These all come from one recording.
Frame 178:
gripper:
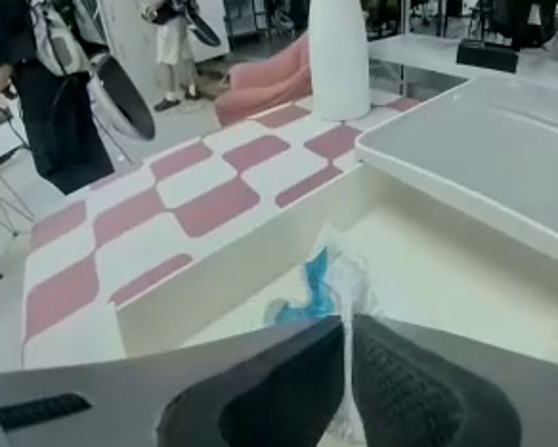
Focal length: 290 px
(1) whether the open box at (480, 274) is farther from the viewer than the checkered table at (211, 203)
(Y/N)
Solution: N
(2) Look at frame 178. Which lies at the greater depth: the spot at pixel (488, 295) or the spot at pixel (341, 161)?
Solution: the spot at pixel (341, 161)
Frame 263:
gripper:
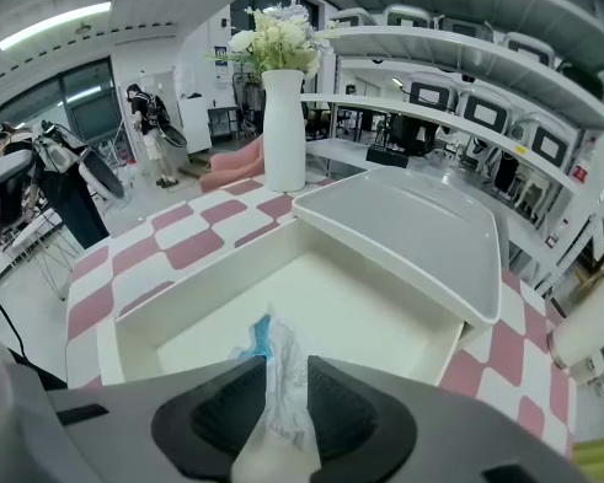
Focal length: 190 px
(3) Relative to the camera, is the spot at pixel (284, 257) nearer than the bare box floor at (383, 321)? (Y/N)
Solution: N
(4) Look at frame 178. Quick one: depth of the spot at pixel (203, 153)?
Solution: 41.4 centimeters
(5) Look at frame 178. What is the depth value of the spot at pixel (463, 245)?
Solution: 18.9 centimeters
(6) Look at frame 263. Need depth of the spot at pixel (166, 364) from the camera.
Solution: 11.9 centimeters
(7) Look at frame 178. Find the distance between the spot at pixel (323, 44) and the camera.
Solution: 35.1 centimeters
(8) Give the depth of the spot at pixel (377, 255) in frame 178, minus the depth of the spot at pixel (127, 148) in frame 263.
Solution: -228.4 centimeters
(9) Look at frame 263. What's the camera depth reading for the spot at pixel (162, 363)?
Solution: 11.9 centimeters
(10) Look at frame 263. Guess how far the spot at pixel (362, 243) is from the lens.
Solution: 14.2 centimeters
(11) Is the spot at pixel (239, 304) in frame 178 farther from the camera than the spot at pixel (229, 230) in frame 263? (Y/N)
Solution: N
